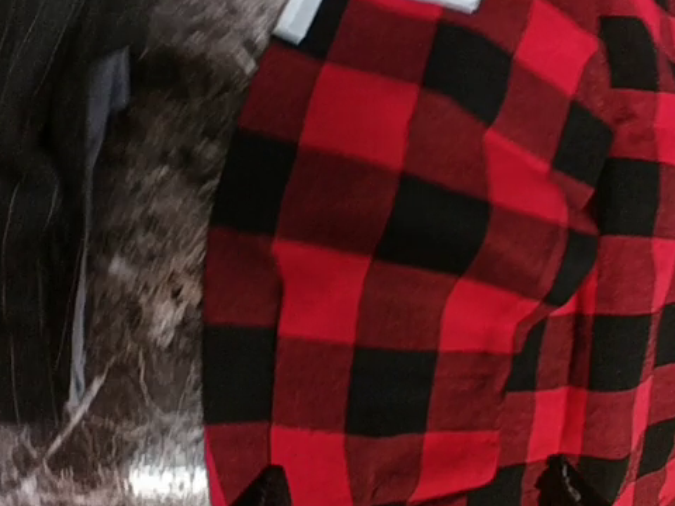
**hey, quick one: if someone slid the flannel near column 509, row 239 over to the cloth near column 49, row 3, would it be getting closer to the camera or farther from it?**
Closer

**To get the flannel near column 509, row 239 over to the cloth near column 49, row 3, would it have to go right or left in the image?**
Left

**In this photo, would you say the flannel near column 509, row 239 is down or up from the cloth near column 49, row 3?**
Down

